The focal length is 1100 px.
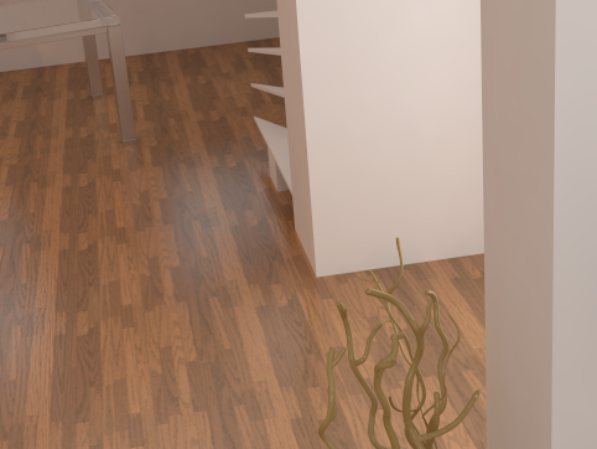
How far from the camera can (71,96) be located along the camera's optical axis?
23.8 feet

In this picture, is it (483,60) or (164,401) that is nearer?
(483,60)

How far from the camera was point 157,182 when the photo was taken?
571cm

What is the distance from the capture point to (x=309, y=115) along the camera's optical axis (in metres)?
4.32

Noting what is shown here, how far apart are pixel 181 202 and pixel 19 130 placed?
1735 millimetres

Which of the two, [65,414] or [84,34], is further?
[84,34]

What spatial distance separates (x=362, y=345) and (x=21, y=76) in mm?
4584

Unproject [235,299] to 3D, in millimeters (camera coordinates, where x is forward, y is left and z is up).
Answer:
(4483, 256, -303)

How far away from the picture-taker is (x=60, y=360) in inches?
163

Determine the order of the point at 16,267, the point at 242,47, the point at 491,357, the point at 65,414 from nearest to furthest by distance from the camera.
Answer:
the point at 491,357 < the point at 65,414 < the point at 16,267 < the point at 242,47

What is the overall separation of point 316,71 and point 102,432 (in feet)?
5.19

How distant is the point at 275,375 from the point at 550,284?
2.13 metres

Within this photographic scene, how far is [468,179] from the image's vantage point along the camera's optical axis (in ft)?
15.0

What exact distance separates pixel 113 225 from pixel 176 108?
175 centimetres

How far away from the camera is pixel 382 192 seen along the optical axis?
451 cm

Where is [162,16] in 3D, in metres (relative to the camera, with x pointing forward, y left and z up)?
(8.01, 1.00, 1.53)

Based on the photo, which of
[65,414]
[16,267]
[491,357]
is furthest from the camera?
[16,267]

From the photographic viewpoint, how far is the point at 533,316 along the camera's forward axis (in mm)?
2038

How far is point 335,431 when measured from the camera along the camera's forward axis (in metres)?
3.62

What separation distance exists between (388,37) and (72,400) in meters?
1.80

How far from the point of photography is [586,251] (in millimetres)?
1899

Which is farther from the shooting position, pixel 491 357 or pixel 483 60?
pixel 491 357

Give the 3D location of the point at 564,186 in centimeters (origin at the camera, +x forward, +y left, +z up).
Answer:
(184, -44, 6)
